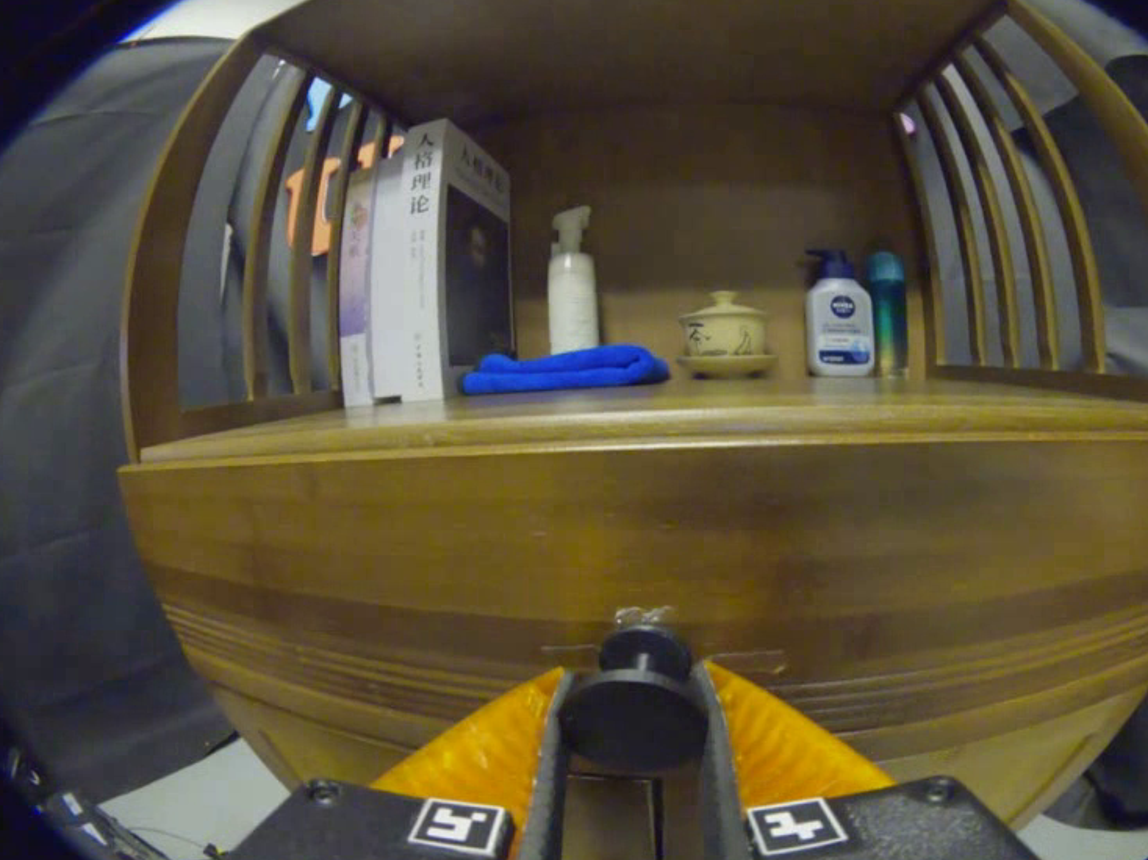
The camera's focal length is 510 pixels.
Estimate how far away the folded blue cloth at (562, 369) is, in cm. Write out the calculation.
Physical span ≈ 14.5 cm
Edge pixels: (463, 377), (665, 362)
Apparent span = sqrt((665 - 463)^2 + (377 - 362)^2) = 203 px
Distance = focal length * physical span / apparent span = 510 * 14.5 / 203 = 36.4 cm
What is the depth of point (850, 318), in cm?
41.4
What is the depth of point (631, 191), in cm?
43.2
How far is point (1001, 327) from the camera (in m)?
0.30
